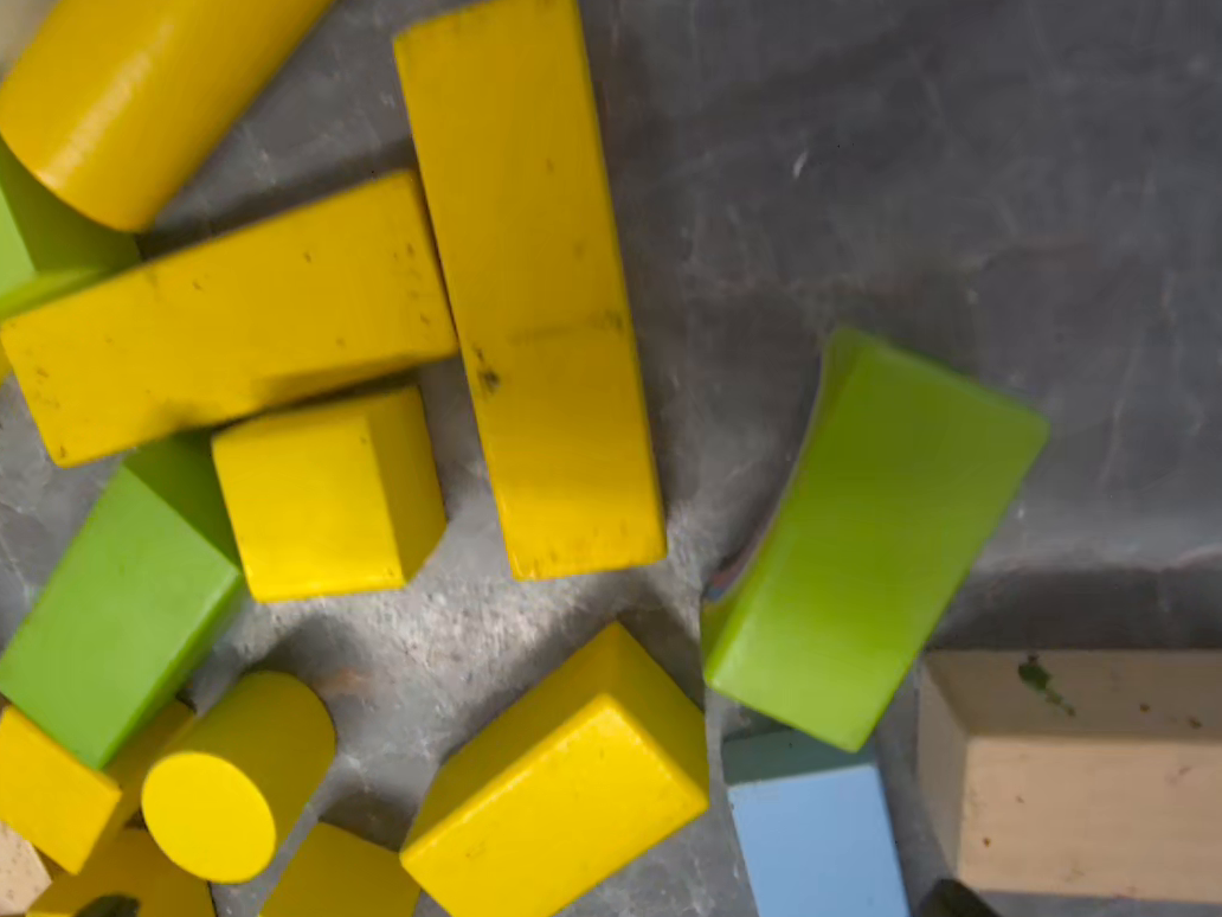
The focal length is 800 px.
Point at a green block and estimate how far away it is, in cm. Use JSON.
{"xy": [874, 544], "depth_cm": 12.4}
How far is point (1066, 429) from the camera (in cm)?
14.0
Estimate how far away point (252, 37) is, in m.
0.129
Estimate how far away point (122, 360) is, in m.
0.154
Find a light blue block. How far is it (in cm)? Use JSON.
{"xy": [823, 887], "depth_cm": 15.9}
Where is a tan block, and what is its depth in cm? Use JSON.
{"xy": [1158, 776], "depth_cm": 12.5}
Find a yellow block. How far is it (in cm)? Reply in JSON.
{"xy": [553, 789], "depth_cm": 14.9}
